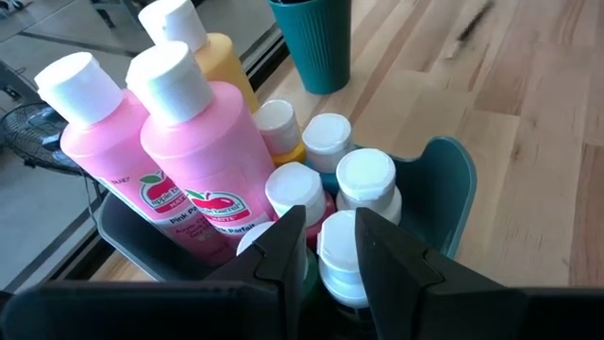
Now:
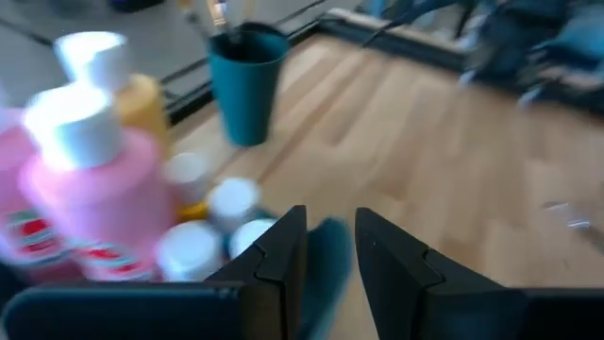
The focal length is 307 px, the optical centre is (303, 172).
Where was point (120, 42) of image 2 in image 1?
[188, 1]
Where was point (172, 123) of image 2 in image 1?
[253, 88]
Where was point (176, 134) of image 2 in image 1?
[259, 96]
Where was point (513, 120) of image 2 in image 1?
out of view
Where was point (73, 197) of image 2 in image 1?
[179, 151]
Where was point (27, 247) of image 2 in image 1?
[161, 209]
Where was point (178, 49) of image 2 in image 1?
[246, 25]
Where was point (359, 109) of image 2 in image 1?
[448, 21]
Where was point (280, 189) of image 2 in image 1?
[373, 128]
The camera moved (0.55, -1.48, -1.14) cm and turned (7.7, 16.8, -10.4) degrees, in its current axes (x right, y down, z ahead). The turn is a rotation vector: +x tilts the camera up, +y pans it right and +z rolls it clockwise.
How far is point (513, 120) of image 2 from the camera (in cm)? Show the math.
Match in image 1: out of view, so can't triangulate
Depth ≈ 47.5 cm
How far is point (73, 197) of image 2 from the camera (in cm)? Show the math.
Match in image 1: (179, 151)
Lens distortion: small
With the camera's turn undone = (179, 151) rotated by (-7.7, -16.8, 10.4) degrees = (61, 157)
Parallax in y = 157 - 197 = -40 px
Pixels from centre = 157 - 172 = -15 px
Depth = (focal length · move down - pixels from centre · move ahead) / parallax = (307 · (-1.48) - (-15) · (-1.14)) / (-40) = (-454.36 - 17.1) / (-40) = -471.46 / (-40) = 11.8 cm
